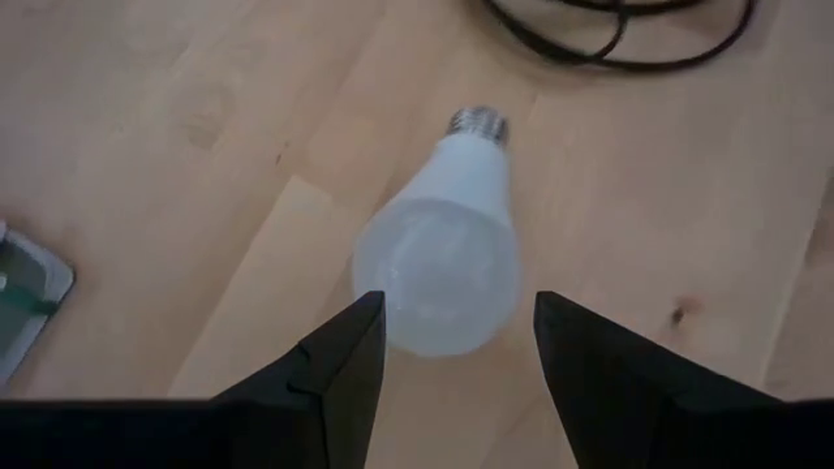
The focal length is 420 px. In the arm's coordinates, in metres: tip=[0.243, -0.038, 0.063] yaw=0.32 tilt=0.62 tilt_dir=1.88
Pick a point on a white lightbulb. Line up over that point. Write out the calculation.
White lightbulb: at (443, 248)
Going straight down, the gripper lands at: (454, 317)
Offset right in the image ≈ -0.004 m
Offset up in the image ≈ 0.020 m
Image right, in the arm's axes = (cos(yaw), sin(yaw)) = (cos(0.32), sin(0.32)) = (0.949, 0.315)
Image up, in the arm's axes = (-sin(yaw), cos(yaw)) = (-0.315, 0.949)
Move = offset right × image right + offset up × image up = -0.004 × (0.949, 0.315) + 0.020 × (-0.315, 0.949) = (-0.010, 0.018) m
Goal = tip + move = (0.243, -0.038) + (-0.010, 0.018) = (0.233, -0.020) m
Length of the move = √((-0.010)² + 0.018²) = 0.021 m
Lined up before the move (within 0.02 m)? 0.021 ≥ 0.02, so no
